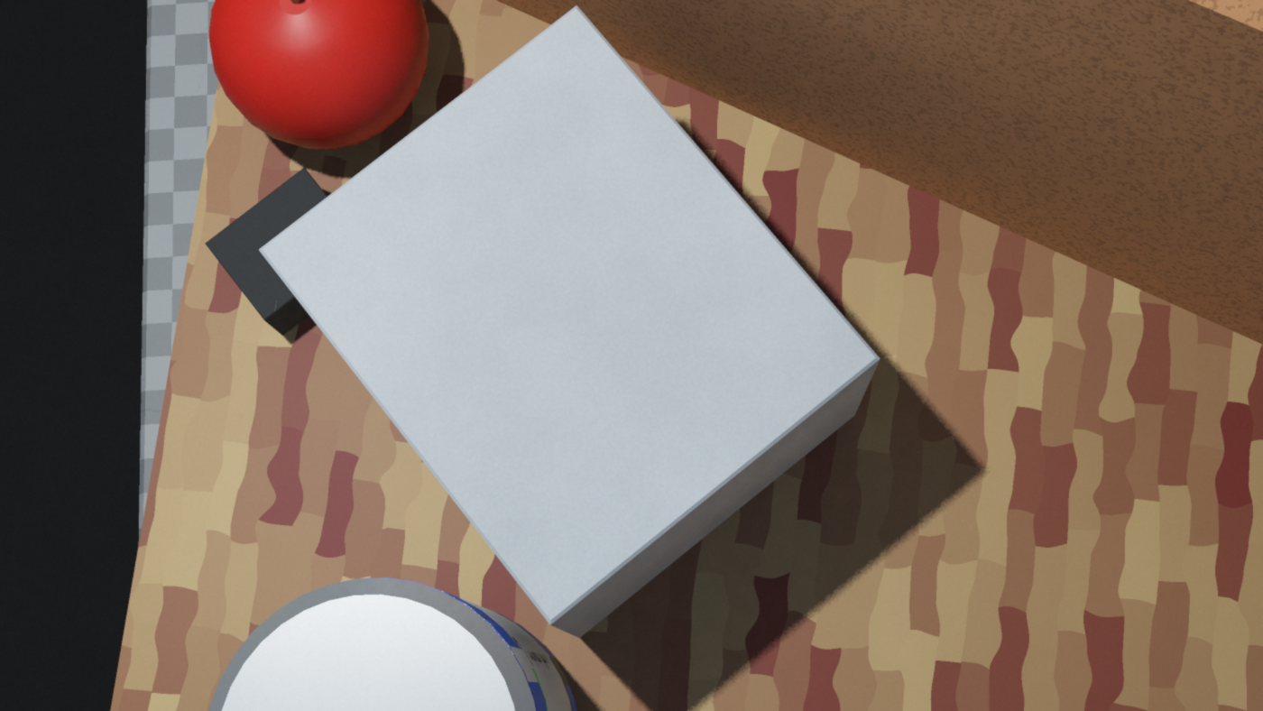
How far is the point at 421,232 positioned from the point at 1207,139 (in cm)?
18.5

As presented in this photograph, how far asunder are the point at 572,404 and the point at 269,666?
93 mm

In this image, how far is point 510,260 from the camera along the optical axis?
0.41 meters

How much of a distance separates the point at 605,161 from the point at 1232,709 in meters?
0.23

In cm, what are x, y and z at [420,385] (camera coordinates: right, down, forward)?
(-5.1, 0.7, 40.4)

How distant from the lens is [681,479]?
39.6 centimetres

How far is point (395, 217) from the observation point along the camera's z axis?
0.41 meters

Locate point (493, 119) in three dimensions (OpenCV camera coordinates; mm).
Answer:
(-34, -59, 416)

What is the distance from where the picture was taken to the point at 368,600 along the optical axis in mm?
366

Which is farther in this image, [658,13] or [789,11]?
[658,13]

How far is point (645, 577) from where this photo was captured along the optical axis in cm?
45.5

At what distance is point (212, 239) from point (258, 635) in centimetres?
15.1

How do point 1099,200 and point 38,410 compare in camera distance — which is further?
point 38,410

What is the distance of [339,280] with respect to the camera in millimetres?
410

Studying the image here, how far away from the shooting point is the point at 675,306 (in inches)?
15.91

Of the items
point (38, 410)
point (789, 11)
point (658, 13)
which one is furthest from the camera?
point (38, 410)

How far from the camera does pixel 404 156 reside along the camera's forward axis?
1.364 ft

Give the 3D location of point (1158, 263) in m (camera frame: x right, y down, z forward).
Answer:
(0.144, -0.025, 0.456)

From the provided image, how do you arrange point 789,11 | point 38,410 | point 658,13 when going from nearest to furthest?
point 789,11, point 658,13, point 38,410

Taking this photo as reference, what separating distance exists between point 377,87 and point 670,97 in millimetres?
91

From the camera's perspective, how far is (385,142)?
504mm

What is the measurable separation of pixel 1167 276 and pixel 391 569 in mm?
232
